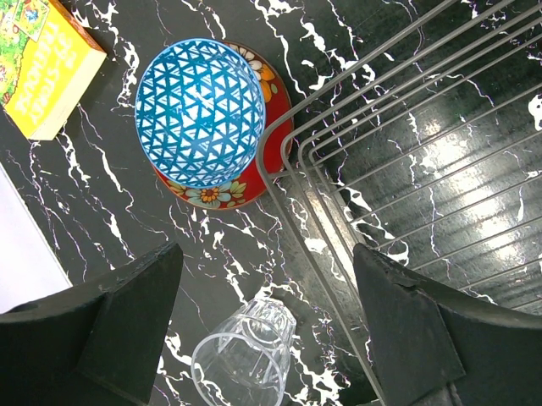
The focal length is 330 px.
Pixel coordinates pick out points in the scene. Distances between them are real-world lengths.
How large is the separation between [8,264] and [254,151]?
403 mm

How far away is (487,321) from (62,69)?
422mm

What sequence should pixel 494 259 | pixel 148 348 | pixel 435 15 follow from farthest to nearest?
pixel 494 259, pixel 435 15, pixel 148 348

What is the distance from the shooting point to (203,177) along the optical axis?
288mm

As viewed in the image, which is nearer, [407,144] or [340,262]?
[407,144]

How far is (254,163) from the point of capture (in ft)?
1.034

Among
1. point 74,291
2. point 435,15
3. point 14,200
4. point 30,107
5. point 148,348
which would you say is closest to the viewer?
point 74,291

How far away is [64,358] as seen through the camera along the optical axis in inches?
2.51

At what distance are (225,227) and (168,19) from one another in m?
0.217

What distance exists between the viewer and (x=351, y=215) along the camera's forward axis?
12.21 inches

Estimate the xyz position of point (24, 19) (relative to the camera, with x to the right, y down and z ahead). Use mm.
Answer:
(-264, -199, 349)

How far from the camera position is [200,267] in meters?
0.369

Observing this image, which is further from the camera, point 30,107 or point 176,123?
point 30,107

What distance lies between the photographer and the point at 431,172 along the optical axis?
0.283 m

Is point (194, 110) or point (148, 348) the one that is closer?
point (148, 348)

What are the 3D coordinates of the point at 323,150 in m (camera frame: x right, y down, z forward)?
(0.048, -0.051, 0.306)

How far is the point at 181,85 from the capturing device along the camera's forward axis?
0.975ft

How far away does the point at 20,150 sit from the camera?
0.416 meters

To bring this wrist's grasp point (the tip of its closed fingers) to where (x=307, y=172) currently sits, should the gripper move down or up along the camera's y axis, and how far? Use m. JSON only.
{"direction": "up", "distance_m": 0.052}

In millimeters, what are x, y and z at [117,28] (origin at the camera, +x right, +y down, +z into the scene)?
(-163, -188, 344)

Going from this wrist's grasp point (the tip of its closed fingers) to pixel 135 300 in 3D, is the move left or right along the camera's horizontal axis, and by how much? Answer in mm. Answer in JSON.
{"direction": "left", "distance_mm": 39}

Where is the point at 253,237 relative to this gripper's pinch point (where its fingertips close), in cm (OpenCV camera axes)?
(-1.7, 1.3, 19.4)

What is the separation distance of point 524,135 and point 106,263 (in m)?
0.452

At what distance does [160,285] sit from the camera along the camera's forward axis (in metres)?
0.119

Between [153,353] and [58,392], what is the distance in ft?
0.164

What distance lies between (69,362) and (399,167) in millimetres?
279

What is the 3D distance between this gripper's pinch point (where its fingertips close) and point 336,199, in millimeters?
175
